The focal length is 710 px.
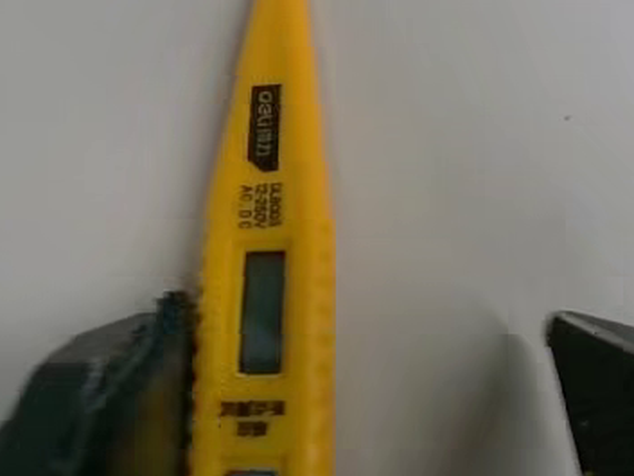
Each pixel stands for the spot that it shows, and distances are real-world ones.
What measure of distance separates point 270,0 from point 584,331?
6.6cm

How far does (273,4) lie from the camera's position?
0.108 meters

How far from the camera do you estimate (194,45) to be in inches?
4.30

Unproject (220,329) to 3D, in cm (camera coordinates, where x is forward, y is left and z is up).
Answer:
(9.1, 1.3, -1.2)

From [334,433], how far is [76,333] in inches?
1.41

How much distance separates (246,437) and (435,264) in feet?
0.115

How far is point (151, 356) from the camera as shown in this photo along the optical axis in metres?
0.078

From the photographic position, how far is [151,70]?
0.351ft

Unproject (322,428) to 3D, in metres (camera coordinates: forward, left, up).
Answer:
(0.085, -0.001, -0.023)

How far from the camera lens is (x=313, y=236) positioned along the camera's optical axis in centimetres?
9.6

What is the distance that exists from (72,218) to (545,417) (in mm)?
69

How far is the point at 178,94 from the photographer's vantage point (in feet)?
0.347

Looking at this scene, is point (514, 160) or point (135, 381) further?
point (514, 160)

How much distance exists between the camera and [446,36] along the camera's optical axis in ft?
0.370

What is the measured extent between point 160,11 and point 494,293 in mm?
66

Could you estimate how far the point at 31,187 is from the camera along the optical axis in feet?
0.328

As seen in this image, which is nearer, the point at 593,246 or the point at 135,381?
the point at 135,381

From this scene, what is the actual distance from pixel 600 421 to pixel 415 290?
0.029 metres

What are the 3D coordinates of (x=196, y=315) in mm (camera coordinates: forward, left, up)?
(96, 16, -11)

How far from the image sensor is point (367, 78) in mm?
108
